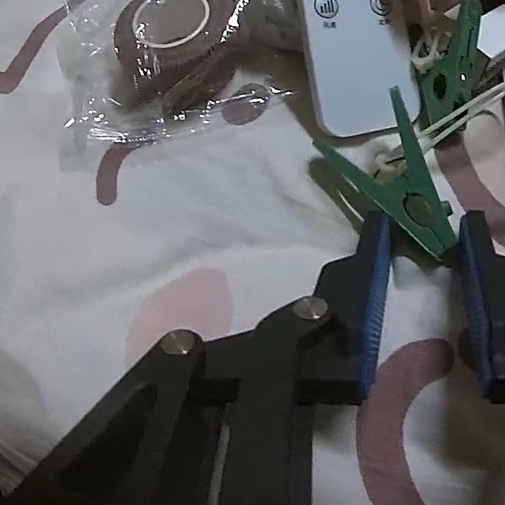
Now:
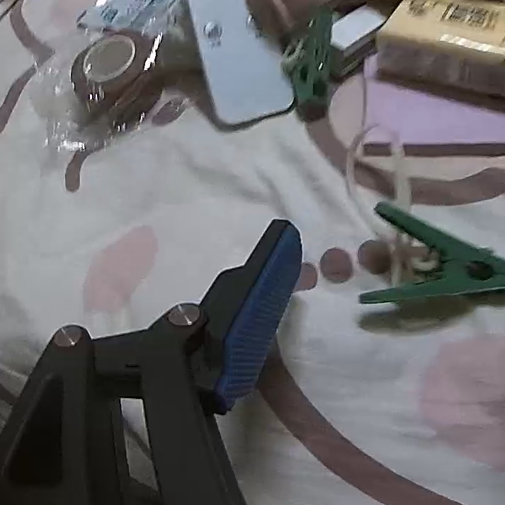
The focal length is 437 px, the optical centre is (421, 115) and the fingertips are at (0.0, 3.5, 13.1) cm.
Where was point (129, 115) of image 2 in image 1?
[192, 101]
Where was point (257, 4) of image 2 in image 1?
out of view
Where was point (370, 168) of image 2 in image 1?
out of view
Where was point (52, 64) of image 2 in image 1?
[91, 10]
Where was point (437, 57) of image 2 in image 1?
out of view
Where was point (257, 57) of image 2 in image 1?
[381, 50]
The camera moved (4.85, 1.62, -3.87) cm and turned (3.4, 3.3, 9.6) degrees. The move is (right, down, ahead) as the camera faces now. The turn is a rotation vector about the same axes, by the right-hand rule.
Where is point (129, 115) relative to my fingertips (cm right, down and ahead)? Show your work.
In image 1: (192, 101)
Lens distortion: noticeable, but triangulation still works here
Without the rotation = (192, 101) rotated by (-3.4, -3.3, -9.6) degrees = (161, 169)
Disparity in y = 169 - 115 = 54 px
Pixels from centre = 169 - 115 = 54 px
Depth = (focal length · move down - pixels from centre · move ahead) / disparity = (437 · 1.62 - 54 · (-3.87)) / 54 = (707.94 - (-208.98)) / 54 = 916.92 / 54 = 17.0 cm
Right of the camera ≈ -13.5 cm
Down from the camera ≈ 0.0 cm
From the fingertips = (right, down, depth) - fingertips = (-13.5, 0.0, 17.0) - (0.0, 3.5, 13.1) = (-13.5, -3.5, 3.9) cm
Between the fingers? no
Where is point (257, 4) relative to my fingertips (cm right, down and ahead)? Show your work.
In image 1: out of view, so can't triangulate
Depth by eye ≈ 18.6 cm
Right of the camera ≈ -7.5 cm
Down from the camera ≈ -5.1 cm
From the fingertips = (right, down, depth) - fingertips = (-7.5, -5.1, 18.6) - (0.0, 3.5, 13.1) = (-7.5, -8.6, 5.5) cm
Between the fingers? no
